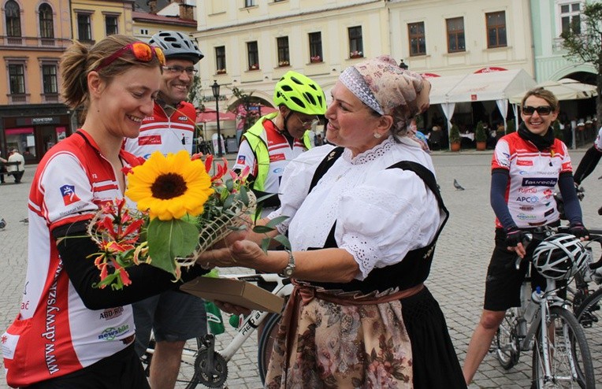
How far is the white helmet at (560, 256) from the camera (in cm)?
415.6
